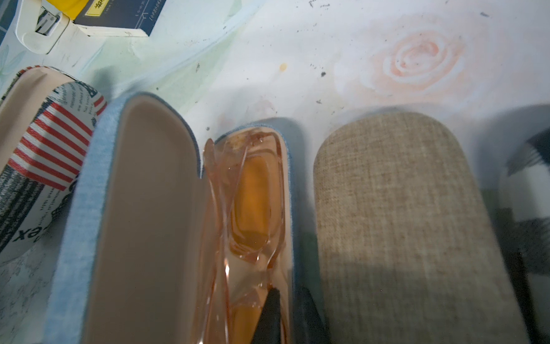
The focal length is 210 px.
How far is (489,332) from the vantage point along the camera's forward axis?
57 millimetres

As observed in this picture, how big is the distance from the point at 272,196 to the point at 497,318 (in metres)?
0.098

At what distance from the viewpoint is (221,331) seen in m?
0.113

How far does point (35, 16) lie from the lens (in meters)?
0.299

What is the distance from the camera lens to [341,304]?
2.92 inches

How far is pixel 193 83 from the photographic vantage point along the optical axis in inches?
7.58

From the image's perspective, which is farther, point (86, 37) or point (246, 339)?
point (86, 37)

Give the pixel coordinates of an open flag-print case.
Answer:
(33, 164)

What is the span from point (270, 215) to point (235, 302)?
0.155 feet

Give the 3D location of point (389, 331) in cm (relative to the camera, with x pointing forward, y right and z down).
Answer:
(6.6, 3.7, 4.8)

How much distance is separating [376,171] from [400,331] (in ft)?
0.166

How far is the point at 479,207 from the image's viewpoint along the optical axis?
0.068m

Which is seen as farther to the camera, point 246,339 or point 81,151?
point 81,151

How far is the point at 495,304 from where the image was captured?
5.8 cm

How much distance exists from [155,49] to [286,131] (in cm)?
18.3

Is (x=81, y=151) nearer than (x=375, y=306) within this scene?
No

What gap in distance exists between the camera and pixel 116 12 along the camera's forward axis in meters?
0.252

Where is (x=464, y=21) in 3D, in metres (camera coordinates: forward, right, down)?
(0.120, 0.112, -0.083)
